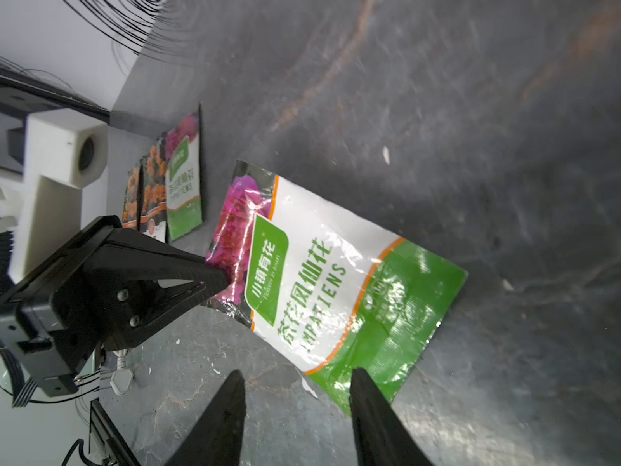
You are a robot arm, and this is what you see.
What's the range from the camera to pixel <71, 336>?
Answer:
13.9 centimeters
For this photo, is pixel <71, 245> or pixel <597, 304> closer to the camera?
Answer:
pixel <597, 304>
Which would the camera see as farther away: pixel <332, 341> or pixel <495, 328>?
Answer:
pixel <332, 341>
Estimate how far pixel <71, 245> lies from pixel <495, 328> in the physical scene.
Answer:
23.5 centimeters
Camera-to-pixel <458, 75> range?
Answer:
12.9 centimeters
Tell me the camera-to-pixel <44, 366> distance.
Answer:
13.0 centimeters
